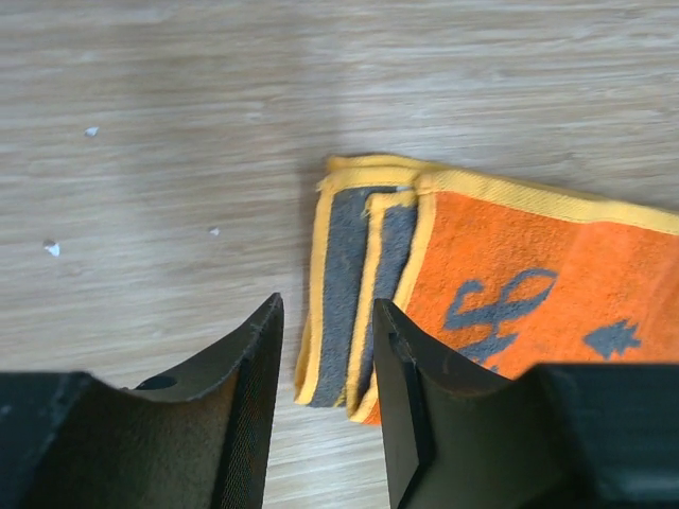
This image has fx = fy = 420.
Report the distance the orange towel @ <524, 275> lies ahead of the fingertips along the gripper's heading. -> 1.8 inches
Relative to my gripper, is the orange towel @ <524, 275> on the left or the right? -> Right
